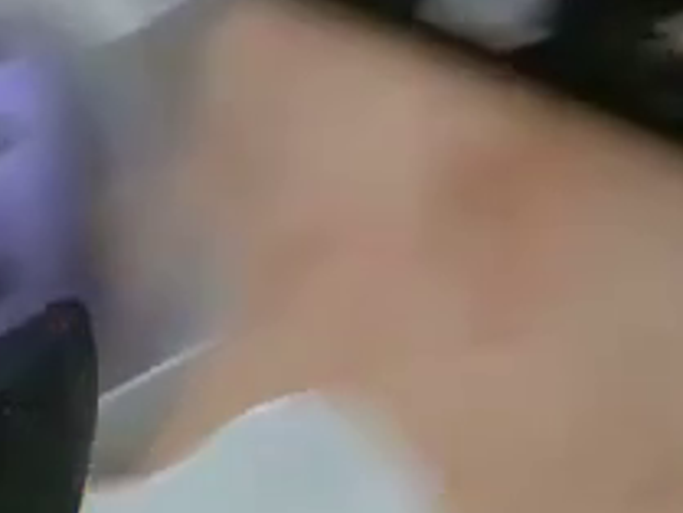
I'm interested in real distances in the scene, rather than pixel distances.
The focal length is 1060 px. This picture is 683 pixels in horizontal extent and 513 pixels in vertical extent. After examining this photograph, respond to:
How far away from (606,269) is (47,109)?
0.248m

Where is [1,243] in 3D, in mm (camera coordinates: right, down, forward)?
(-77, -3, 239)

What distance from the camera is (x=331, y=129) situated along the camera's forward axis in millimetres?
438

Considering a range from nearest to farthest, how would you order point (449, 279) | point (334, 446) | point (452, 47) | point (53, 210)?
1. point (334, 446)
2. point (53, 210)
3. point (449, 279)
4. point (452, 47)

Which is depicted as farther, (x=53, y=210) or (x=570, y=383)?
(x=570, y=383)

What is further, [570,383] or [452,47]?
[452,47]

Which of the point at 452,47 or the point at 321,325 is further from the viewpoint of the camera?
the point at 452,47

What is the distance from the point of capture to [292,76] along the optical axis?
0.458 metres

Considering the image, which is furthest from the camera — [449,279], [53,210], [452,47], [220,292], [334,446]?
[452,47]

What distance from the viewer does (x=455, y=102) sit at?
1.590 feet

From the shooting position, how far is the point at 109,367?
27.9 centimetres

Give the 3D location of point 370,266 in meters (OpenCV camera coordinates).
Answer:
(0.010, 0.003, 0.383)

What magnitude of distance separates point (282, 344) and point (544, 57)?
242 millimetres

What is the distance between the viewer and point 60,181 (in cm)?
25.0

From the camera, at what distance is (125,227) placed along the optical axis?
0.280 m

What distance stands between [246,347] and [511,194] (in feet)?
0.518

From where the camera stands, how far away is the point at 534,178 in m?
0.459

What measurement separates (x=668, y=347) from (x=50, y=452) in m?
0.343

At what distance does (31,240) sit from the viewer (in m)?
0.244

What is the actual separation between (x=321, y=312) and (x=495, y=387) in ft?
0.205

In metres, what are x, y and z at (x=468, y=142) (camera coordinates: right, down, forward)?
(0.056, -0.051, 0.465)

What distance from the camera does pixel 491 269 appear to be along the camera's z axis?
40.4cm

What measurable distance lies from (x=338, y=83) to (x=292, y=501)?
0.886ft
